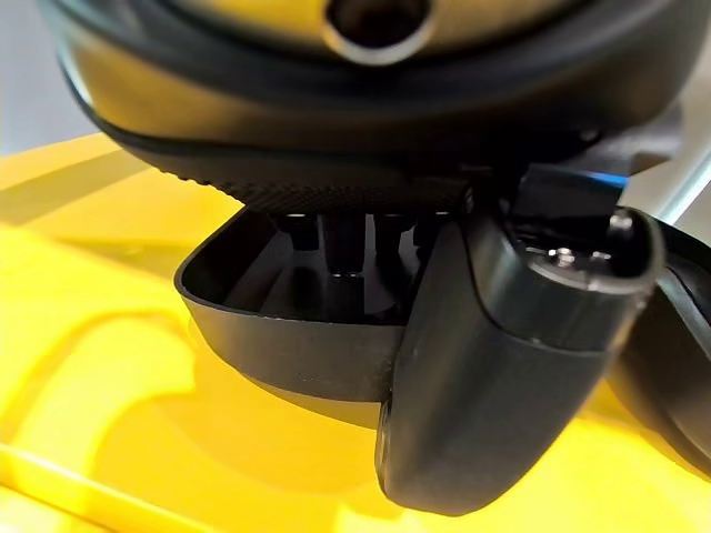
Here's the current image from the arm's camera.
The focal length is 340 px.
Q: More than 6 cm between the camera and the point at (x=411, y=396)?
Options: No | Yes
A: Yes
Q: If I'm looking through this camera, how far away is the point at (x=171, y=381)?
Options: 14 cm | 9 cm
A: 14 cm
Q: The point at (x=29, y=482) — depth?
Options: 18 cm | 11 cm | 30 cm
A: 11 cm
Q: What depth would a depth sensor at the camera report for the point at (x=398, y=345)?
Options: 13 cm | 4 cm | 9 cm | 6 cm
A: 9 cm
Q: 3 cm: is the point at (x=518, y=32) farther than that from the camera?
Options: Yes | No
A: Yes
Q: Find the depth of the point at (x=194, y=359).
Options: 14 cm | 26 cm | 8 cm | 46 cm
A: 14 cm
